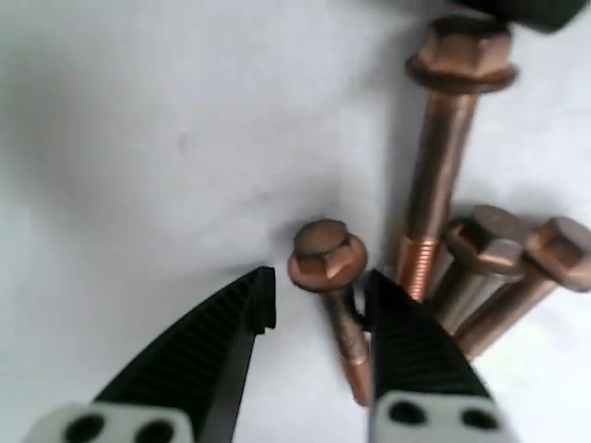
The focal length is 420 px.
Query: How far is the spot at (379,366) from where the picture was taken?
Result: It's 9.1 cm away.
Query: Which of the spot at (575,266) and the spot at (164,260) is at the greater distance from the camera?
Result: The spot at (164,260), it's more distant.
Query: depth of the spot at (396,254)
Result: I'd estimate 13.3 cm.
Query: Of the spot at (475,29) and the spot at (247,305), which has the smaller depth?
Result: Going with the spot at (475,29).
